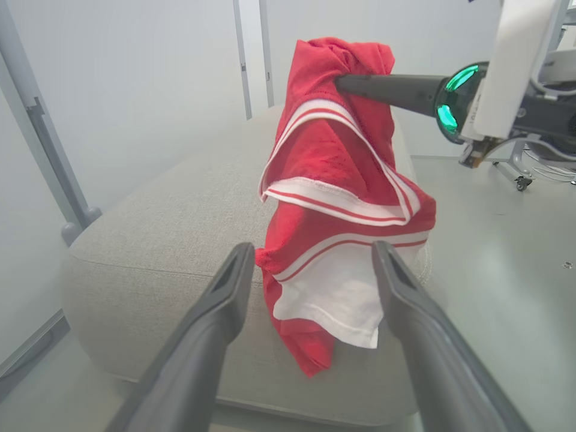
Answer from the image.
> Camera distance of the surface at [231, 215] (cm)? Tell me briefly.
Approximately 43.5 centimetres.
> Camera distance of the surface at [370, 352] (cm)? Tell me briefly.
Approximately 32.8 centimetres.
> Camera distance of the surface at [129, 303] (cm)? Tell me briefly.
Approximately 39.8 centimetres.
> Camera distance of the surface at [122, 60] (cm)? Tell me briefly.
Approximately 82.9 centimetres.
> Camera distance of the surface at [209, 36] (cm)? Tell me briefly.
Approximately 119.4 centimetres.
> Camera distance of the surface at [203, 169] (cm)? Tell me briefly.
Approximately 59.1 centimetres.
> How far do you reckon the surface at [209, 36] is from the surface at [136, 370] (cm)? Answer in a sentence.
It comes to 119.2 centimetres.
